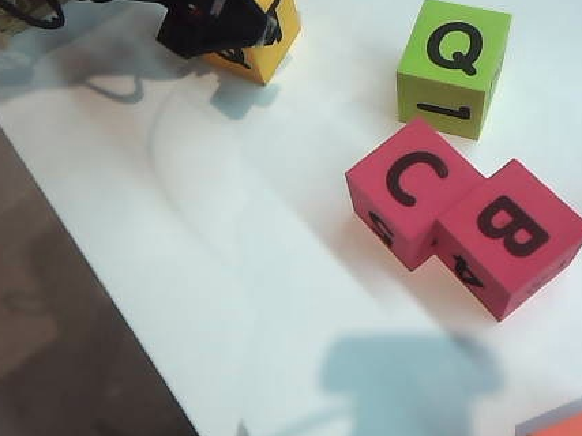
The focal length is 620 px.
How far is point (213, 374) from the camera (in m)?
0.34
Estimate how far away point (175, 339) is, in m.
0.35
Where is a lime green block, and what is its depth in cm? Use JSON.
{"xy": [449, 70], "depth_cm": 33.4}
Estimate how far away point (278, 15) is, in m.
0.39
